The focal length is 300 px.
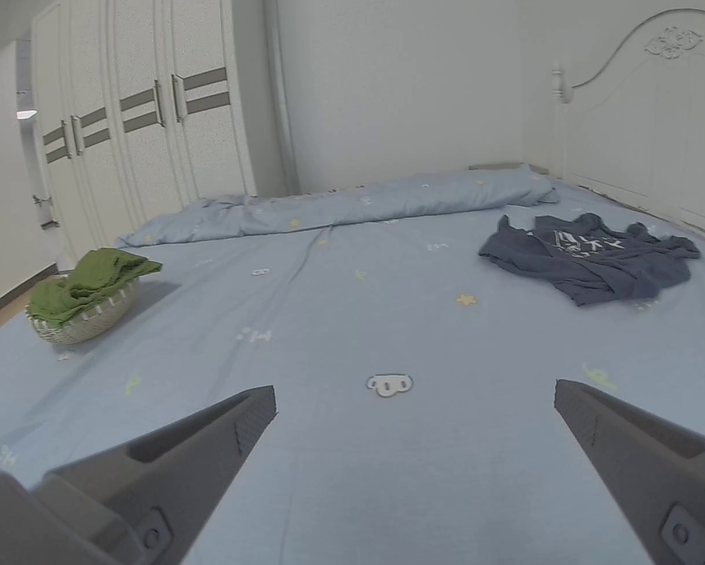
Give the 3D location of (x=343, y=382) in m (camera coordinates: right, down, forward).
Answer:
(-0.013, 0.119, 0.356)

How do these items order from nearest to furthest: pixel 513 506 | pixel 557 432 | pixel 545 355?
pixel 513 506, pixel 557 432, pixel 545 355

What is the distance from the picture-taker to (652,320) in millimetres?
302

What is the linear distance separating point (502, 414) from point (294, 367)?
25.6cm

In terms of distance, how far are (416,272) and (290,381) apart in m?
0.32

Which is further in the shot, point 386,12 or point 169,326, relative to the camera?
point 386,12

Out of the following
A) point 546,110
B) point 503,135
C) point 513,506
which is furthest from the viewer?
point 503,135

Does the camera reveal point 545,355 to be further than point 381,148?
No

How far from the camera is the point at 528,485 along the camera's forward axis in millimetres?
200

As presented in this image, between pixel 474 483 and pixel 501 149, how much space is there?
199.5 centimetres

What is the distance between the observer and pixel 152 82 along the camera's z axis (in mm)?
1202

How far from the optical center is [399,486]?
233 mm

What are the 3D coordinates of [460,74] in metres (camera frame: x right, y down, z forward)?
(0.634, -1.280, 1.489)

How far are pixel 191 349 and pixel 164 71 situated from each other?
4.977ft

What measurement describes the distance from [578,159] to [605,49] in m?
0.49

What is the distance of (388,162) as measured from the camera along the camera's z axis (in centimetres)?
180.3

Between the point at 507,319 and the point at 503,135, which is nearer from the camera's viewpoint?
the point at 507,319

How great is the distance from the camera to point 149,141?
1.35 metres

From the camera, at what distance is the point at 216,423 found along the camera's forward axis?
75 mm

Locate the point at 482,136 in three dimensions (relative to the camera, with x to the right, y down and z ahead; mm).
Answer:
(822, -938, 1656)

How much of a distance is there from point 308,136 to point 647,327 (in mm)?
1910

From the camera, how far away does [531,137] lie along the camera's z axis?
1.48 meters

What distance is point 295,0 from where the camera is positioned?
1.35 meters
